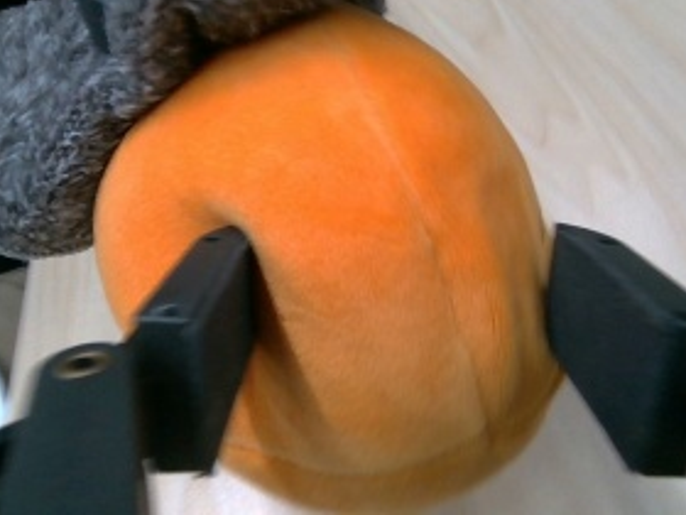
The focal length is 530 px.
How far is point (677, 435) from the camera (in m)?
0.07
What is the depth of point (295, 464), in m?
0.09
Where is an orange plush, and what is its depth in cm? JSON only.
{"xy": [327, 143], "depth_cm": 9.9}
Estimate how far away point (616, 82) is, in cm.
25.8
